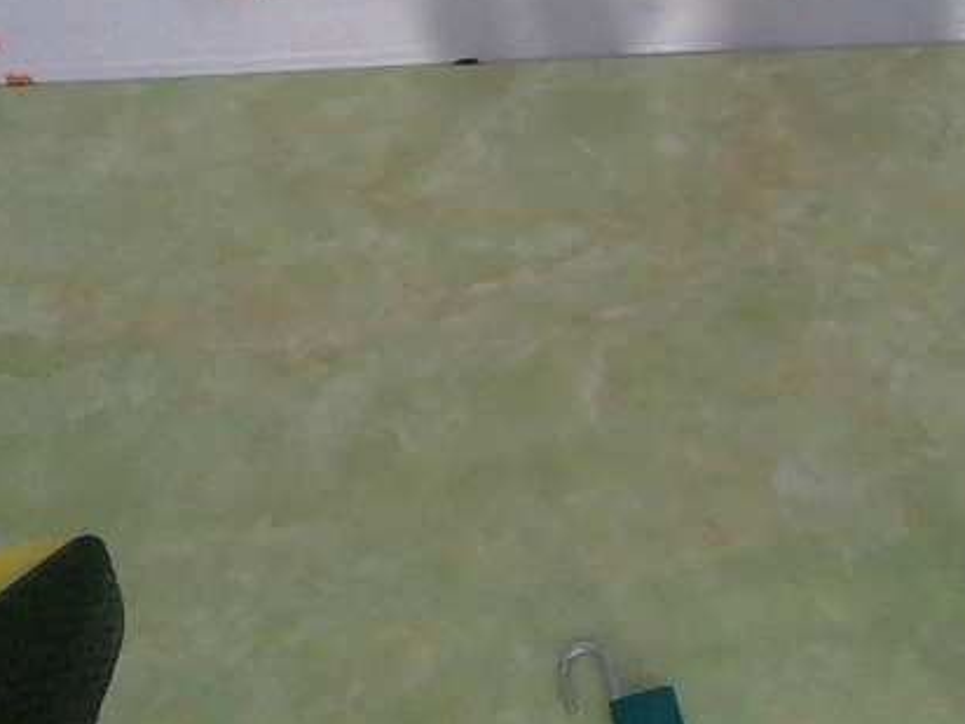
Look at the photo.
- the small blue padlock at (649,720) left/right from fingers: 1.2 inches to the right
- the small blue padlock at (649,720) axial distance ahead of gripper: 5.4 inches
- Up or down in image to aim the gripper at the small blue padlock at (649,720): down
